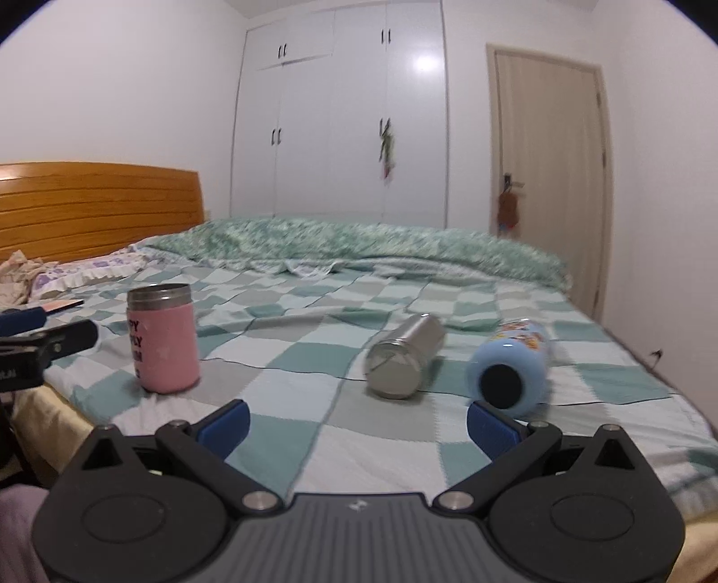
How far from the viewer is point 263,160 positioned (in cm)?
244.9

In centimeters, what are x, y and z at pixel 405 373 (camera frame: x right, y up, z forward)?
(4.6, -5.2, 33.9)

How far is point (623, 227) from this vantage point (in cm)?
174.5

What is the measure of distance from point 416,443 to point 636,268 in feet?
7.415

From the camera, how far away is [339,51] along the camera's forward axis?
2038 millimetres

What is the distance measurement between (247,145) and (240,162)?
168mm

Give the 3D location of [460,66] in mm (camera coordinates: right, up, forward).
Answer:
(739, 1926, 1859)

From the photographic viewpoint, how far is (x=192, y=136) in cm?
201.2

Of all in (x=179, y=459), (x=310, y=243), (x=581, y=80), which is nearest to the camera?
(x=179, y=459)

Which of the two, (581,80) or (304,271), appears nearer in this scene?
(304,271)

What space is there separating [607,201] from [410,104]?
163.0 cm

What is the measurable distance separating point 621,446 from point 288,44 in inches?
129.76

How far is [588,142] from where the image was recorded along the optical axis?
1.762 metres

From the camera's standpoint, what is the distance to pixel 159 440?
0.247 feet

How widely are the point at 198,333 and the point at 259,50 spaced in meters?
3.093

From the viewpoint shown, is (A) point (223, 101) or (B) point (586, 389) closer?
(B) point (586, 389)

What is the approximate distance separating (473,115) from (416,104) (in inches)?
16.52

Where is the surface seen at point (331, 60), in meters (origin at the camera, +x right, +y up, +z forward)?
(-0.239, 2.133, 2.076)

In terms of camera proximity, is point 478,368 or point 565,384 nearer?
point 478,368

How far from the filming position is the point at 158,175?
1730 millimetres

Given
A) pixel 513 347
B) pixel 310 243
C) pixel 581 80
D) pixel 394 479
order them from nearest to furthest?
pixel 394 479 → pixel 513 347 → pixel 310 243 → pixel 581 80

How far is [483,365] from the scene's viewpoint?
30.4 cm

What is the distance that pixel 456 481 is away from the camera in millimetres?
210
